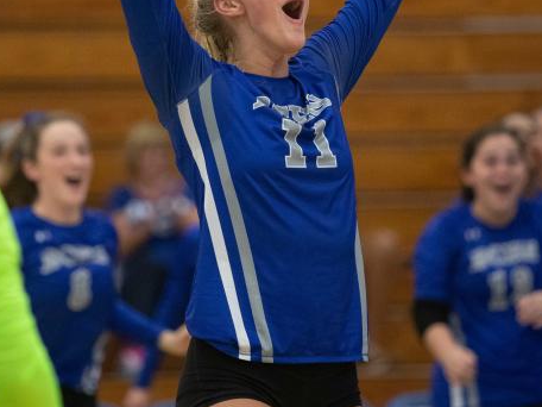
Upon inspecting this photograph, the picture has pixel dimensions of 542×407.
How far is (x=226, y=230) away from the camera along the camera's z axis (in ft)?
23.2

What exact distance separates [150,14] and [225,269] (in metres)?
0.64

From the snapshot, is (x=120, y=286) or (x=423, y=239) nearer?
(x=423, y=239)

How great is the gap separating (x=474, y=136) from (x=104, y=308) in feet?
5.89

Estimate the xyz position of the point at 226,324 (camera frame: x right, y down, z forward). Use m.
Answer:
(-0.11, 0.28, 6.98)

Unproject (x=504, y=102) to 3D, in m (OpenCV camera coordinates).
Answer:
(1.62, -0.70, 20.50)

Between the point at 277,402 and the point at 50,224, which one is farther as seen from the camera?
the point at 50,224

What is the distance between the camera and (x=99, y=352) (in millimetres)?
12296

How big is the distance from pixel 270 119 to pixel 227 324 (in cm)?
55

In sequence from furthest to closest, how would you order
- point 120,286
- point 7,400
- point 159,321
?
1. point 120,286
2. point 159,321
3. point 7,400

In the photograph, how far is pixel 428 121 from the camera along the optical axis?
20542 millimetres

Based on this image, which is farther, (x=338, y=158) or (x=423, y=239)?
(x=423, y=239)

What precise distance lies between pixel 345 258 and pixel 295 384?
34cm

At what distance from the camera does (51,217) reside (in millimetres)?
12292

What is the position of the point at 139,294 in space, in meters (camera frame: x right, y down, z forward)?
(-0.79, 0.55, 17.79)

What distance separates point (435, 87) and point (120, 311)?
8410mm

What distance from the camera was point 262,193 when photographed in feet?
23.1

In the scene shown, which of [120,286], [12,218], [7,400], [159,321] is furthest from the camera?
[120,286]

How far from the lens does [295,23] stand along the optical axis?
24.3 feet

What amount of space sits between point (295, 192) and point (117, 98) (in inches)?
521

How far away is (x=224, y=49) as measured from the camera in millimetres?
7854

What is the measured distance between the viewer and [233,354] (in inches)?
274

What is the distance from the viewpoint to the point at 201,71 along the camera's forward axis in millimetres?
7234
